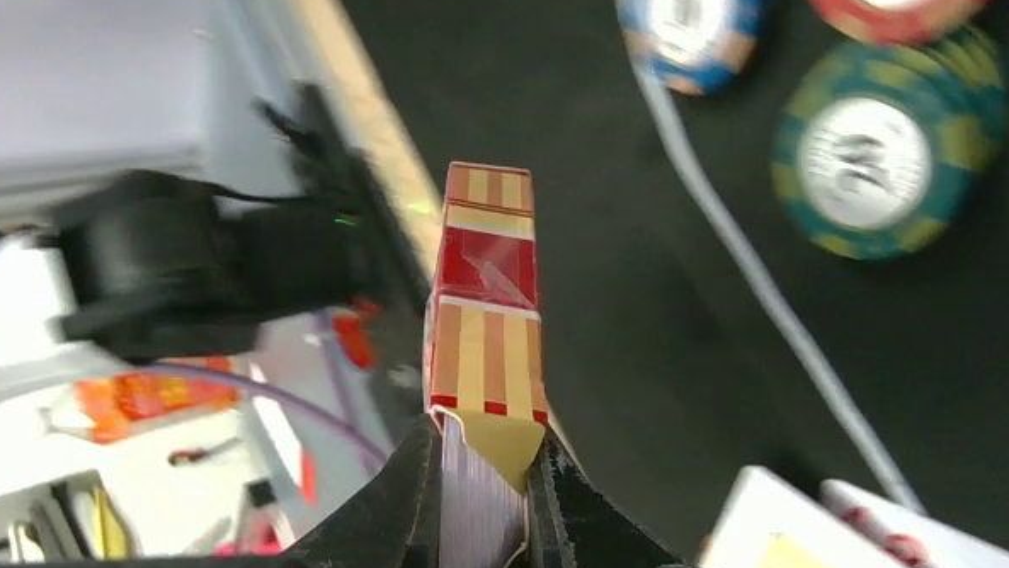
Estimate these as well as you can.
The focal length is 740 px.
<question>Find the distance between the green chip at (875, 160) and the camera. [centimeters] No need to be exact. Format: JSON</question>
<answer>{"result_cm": 15}</answer>
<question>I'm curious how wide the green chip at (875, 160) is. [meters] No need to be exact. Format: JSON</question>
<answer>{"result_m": 0.04}</answer>
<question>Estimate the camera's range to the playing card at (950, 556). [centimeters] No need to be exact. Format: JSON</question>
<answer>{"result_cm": 18}</answer>
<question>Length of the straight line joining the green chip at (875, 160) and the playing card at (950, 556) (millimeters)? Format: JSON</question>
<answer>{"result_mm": 98}</answer>
